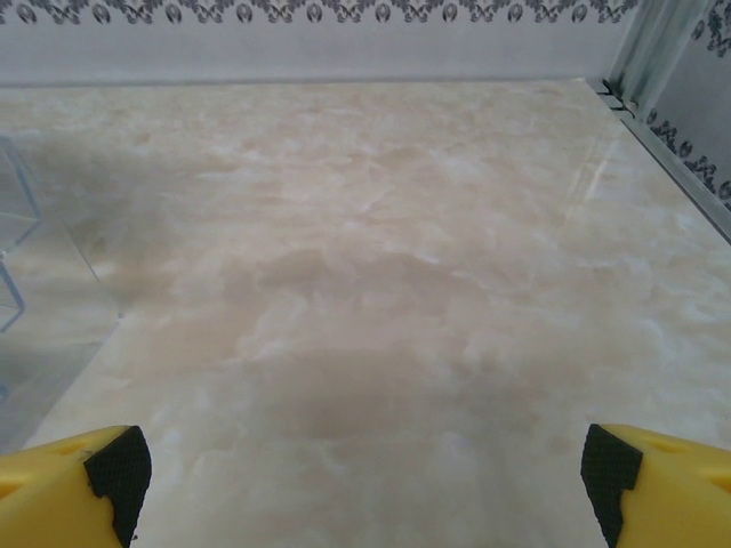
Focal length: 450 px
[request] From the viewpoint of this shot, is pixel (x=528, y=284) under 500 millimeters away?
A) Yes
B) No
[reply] A
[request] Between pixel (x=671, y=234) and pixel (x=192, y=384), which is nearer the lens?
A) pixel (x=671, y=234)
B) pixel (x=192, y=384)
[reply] B
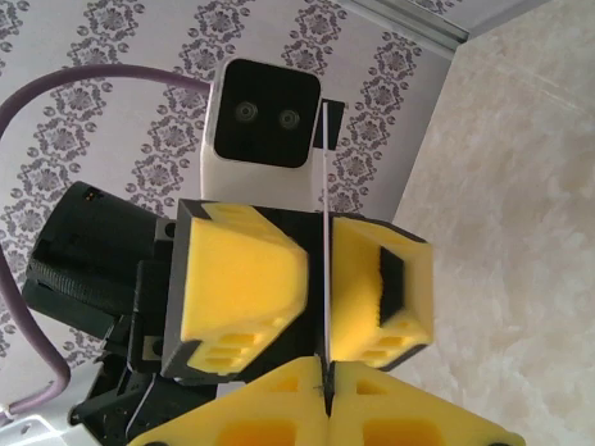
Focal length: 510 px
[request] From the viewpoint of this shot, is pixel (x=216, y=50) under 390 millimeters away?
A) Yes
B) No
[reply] B
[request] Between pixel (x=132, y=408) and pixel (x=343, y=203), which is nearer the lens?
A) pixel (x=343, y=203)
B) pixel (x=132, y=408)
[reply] B
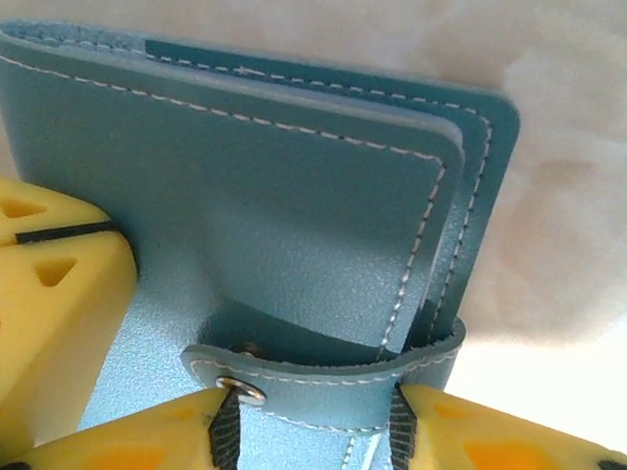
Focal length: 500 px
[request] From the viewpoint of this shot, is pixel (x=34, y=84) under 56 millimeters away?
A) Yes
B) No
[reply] B
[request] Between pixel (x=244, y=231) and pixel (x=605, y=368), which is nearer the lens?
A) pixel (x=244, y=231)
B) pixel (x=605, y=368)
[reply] A
